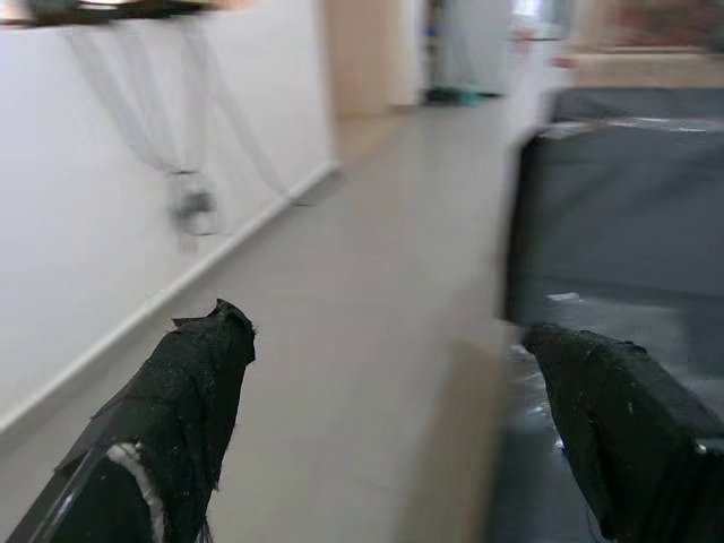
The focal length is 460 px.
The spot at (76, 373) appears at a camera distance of 45.1 in.
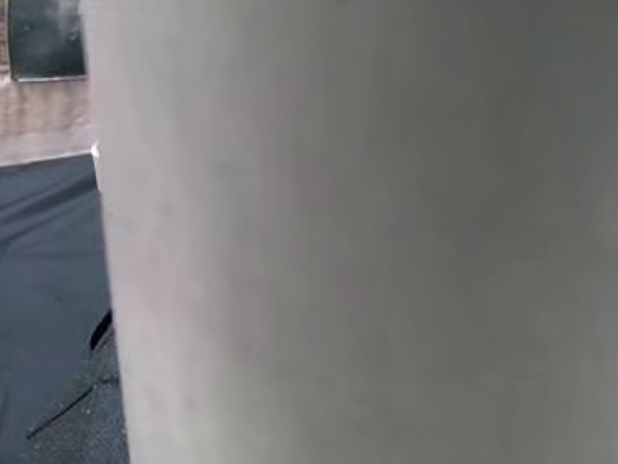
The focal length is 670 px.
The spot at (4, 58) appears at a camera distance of 33.9 in.
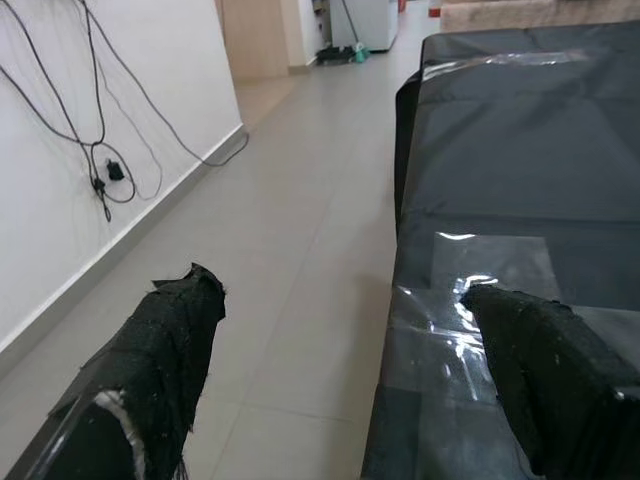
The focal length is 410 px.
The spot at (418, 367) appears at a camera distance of 6.3 in.
